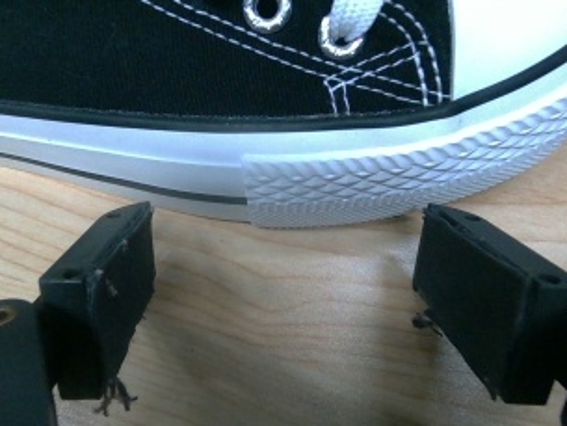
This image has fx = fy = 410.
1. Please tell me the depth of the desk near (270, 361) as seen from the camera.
9.8 centimetres.
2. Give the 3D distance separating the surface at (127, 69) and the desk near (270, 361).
7.6 centimetres.
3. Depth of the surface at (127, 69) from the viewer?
8.7 centimetres.
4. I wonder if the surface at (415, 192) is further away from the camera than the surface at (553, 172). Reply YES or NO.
NO.
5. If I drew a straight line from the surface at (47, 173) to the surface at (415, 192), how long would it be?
10.3 centimetres.
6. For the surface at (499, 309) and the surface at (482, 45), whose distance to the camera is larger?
The surface at (482, 45).
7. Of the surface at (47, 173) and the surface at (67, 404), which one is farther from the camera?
The surface at (47, 173).
